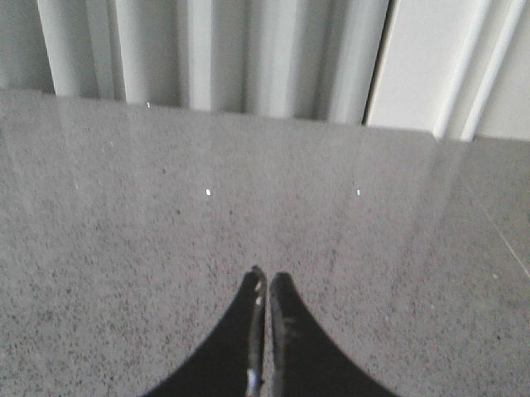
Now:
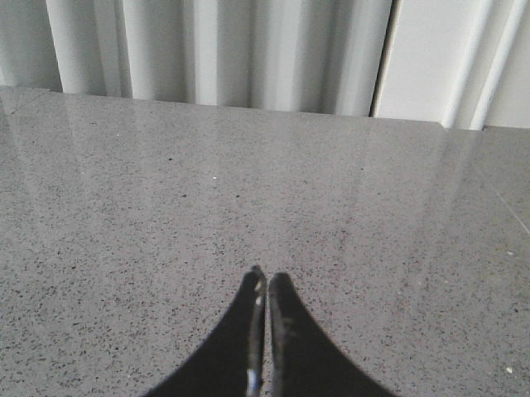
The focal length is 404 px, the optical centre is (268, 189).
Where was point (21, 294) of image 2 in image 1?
[17, 320]
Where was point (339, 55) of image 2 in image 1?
[333, 63]
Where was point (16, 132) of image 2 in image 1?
[8, 140]
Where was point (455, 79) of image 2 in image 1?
[448, 91]
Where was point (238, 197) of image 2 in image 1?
[231, 214]
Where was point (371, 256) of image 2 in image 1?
[360, 279]
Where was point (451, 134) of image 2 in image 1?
[442, 145]
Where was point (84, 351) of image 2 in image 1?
[80, 382]
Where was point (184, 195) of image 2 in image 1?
[177, 211]
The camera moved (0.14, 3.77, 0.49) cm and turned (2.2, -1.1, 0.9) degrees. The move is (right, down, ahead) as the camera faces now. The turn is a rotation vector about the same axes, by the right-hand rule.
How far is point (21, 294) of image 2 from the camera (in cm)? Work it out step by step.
In image 1: (17, 320)
Lens distortion: small
With the camera's turn undone = (17, 320) rotated by (-2.2, 1.1, -0.9) degrees = (27, 340)
Disparity in y = 340 - 294 = 46 px
Pixels from centre = 340 - 189 = 151 px
Depth = (focal length × move down - pixels from centre × move ahead) / disparity = (404 × 3.77 - 151 × 0.49) / 46 = (1523.08 - 73.99) / 46 = 1449.09 / 46 = 31.5 cm
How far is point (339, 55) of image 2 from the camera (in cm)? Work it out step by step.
In image 1: (333, 63)
Lens distortion: small
With the camera's turn undone = (333, 63) rotated by (-2.2, 1.1, -0.9) degrees = (338, 78)
Disparity in y = 78 - 55 = 23 px
Pixels from centre = 78 - 189 = -111 px
Depth = (focal length × move down - pixels from centre × move ahead) / disparity = (404 × 3.77 - (-111) × 0.49) / 23 = (1523.08 - (-54.39)) / 23 = 1577.47 / 23 = 68.6 cm
